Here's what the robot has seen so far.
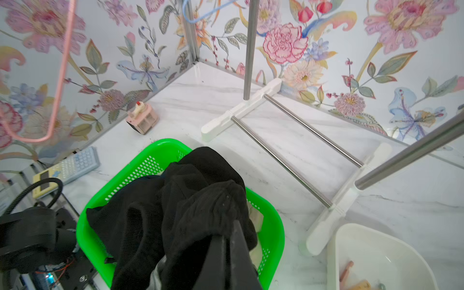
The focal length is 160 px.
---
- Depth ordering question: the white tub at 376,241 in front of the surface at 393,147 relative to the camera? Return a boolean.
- True
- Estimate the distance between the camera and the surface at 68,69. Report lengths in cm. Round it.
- 49 centimetres.
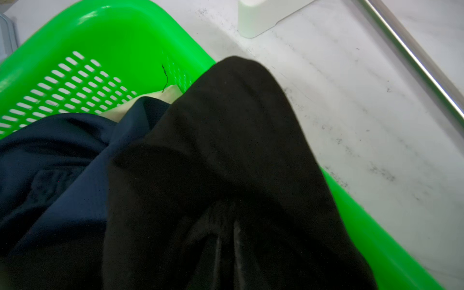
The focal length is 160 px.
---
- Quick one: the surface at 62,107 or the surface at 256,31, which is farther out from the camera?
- The surface at 256,31.
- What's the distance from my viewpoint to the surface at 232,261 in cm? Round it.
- 7 centimetres.
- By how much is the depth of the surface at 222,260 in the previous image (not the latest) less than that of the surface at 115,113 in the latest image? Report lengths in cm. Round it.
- 9 centimetres.
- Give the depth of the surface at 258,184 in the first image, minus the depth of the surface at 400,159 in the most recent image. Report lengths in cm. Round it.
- 28 centimetres.
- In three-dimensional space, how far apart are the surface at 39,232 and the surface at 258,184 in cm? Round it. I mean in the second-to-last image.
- 46 centimetres.
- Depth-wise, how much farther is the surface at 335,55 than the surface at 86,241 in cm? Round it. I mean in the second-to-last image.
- 22 centimetres.
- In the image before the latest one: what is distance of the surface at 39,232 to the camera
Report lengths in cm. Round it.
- 29 centimetres.
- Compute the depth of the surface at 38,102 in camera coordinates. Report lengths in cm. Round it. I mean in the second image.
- 14 centimetres.
